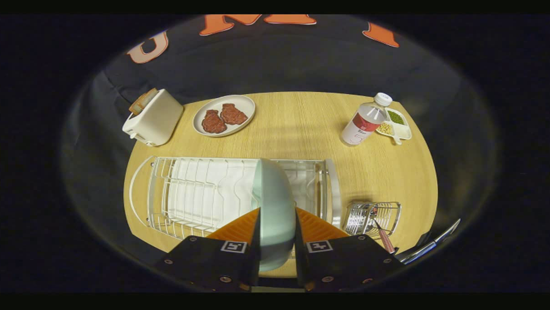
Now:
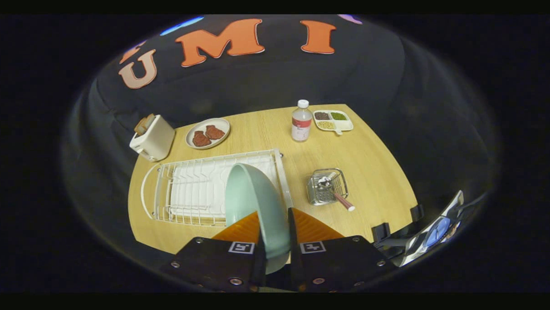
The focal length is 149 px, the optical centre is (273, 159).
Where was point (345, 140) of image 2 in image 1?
[400, 152]
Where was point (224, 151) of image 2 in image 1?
[243, 143]
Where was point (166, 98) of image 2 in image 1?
[177, 70]
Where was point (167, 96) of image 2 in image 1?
[177, 65]
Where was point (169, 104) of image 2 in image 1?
[180, 76]
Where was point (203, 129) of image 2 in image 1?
[218, 108]
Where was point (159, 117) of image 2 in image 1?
[162, 92]
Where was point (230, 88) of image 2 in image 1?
[261, 57]
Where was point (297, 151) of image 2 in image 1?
[345, 158]
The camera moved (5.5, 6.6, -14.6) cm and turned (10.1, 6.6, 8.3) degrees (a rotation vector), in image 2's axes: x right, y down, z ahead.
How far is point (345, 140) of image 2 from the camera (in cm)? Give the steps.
In image 1: (400, 152)
Lens distortion: too large to triangulate
Estimated depth: about 50.2 cm
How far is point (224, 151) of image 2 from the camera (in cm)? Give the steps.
In image 1: (243, 143)
Lens distortion: small
Corrected for the turn = (243, 143) rotated by (-10.1, -6.6, -8.3) degrees = (225, 175)
Disparity in y = 175 - 151 = 24 px
Pixels from centre = 175 - 159 = 16 px
Depth = (focal length * move down - pixels from centre * move ahead) / disparity = (149 * 6.6 - 16 * (-14.6)) / 24 = (983.4 - (-233.6)) / 24 = 1217 / 24 = 50.7 cm
